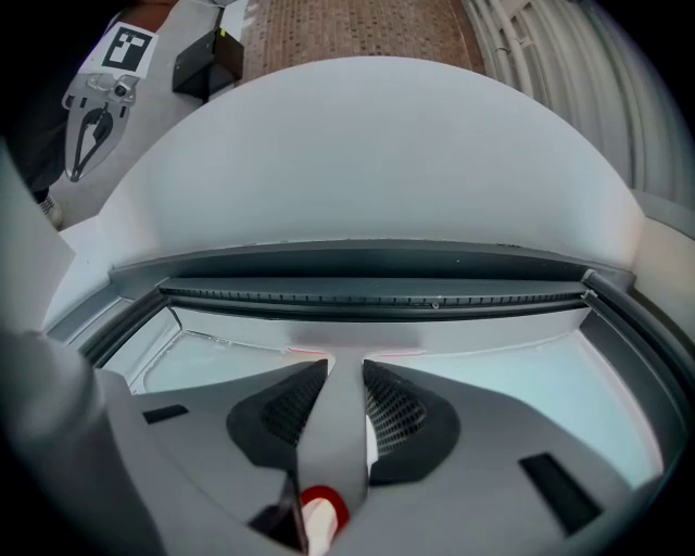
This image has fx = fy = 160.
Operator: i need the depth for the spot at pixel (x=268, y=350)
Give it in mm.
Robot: Approximately 199 mm.
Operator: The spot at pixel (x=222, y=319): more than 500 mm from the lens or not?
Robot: No.
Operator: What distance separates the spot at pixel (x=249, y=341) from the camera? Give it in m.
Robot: Approximately 0.200 m.
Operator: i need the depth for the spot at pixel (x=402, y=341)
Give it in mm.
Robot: Approximately 167 mm.
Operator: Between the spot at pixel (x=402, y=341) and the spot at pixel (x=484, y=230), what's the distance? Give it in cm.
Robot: Approximately 19.7 cm.
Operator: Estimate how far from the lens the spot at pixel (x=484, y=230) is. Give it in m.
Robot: Approximately 0.190 m.
